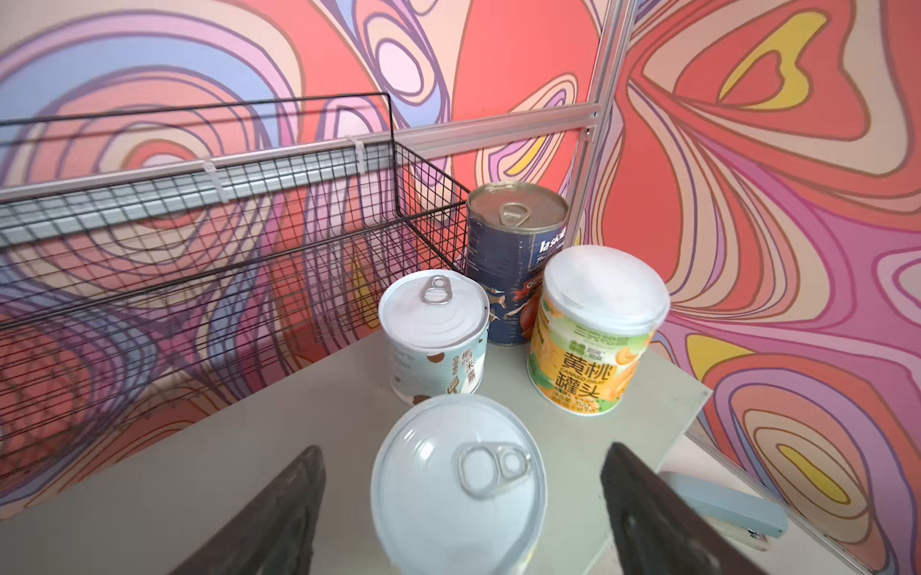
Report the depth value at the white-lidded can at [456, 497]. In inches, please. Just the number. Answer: 5.3
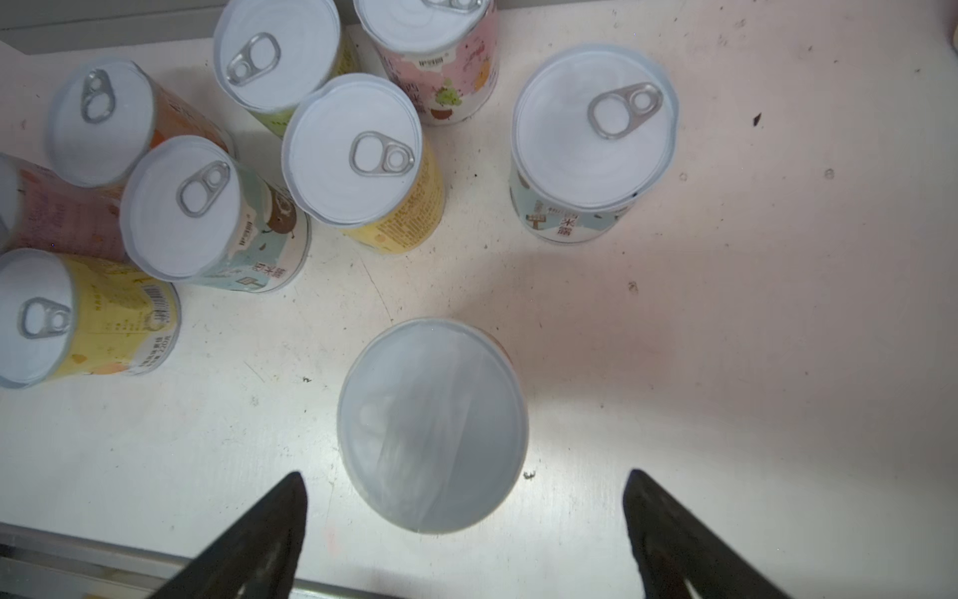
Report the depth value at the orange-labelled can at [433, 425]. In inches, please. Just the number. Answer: 5.0
